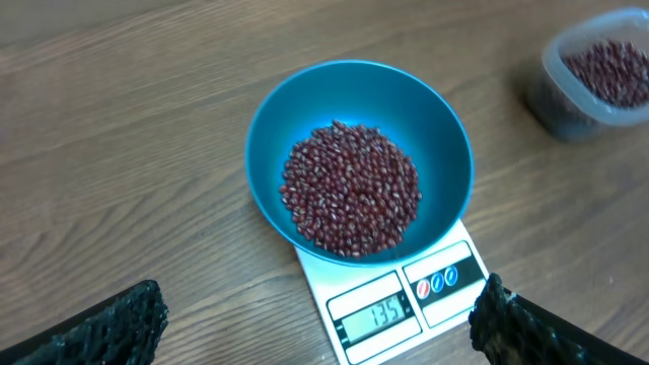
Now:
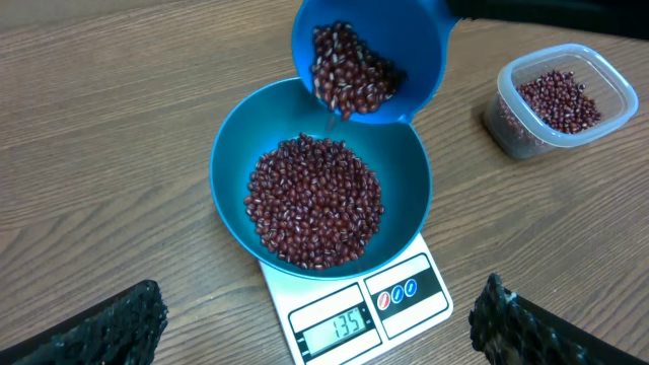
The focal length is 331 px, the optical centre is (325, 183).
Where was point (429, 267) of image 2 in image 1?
[470, 254]
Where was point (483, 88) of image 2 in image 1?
[524, 67]
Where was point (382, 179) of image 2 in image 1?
[419, 164]
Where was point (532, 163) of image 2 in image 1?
[583, 144]
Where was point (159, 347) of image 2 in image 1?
[201, 333]
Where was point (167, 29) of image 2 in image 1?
[199, 24]
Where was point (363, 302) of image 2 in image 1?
[402, 290]
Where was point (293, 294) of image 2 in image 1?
[331, 281]
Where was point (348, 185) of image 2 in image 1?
[383, 171]
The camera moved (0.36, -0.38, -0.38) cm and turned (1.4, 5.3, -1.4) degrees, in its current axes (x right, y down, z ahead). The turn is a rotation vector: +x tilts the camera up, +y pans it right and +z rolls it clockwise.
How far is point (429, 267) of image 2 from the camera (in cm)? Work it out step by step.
In image 1: (470, 254)
Lens distortion: small
With the camera's turn undone = (470, 254) rotated by (-1.4, -5.3, 1.4) degrees = (434, 263)
Shift in x = 434 − 429 = 5 px, too small to triangulate
Depth ≈ 31.1 cm
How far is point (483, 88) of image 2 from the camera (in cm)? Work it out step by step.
In image 1: (524, 67)
Lens distortion: small
With the camera's turn undone = (524, 67) rotated by (-1.4, -5.3, 1.4) degrees = (486, 86)
Shift in x = 486 − 483 = 3 px, too small to triangulate
Depth ≈ 44.9 cm
